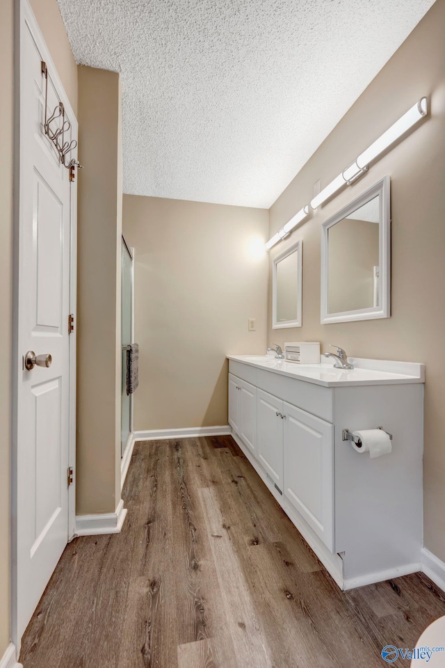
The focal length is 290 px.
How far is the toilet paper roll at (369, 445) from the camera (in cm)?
110.6
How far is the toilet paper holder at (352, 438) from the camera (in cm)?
114.2
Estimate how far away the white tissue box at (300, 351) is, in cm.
199.7
